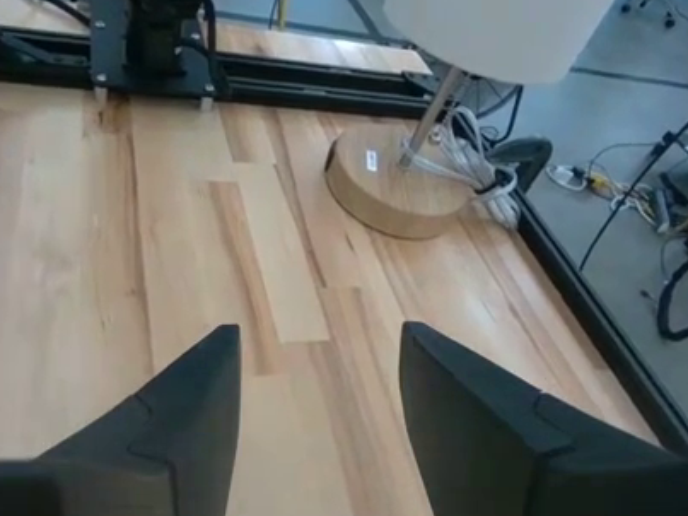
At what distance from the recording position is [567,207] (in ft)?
7.93

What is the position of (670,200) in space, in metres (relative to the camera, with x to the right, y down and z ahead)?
(1.433, -0.256, 2.652)

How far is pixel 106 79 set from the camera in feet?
1.69

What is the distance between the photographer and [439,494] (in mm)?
90

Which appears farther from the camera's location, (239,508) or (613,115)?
(613,115)

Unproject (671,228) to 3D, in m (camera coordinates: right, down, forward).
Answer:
(1.355, -0.126, 2.498)

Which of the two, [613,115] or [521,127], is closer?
[521,127]

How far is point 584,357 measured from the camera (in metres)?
0.51

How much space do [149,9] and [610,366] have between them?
20.52 inches

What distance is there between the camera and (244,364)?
0.38 meters

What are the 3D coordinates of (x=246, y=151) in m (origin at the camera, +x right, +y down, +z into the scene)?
(-0.098, -0.107, 0.548)

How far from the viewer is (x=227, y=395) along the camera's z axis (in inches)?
3.29

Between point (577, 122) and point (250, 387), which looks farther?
point (577, 122)

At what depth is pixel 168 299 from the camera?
1.302 feet

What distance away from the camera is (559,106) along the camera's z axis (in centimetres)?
309.5

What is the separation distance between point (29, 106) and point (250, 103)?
22.7cm

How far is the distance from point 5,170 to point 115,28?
0.24m

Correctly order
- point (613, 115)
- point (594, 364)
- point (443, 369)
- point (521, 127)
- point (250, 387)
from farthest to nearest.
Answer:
point (613, 115) → point (521, 127) → point (594, 364) → point (250, 387) → point (443, 369)

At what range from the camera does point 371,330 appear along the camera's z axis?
0.45 meters

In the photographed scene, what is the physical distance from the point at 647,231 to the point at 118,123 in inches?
96.04

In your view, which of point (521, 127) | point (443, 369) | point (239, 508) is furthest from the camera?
point (521, 127)

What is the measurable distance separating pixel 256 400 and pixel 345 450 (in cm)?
6.6

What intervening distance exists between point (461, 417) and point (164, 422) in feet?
0.14
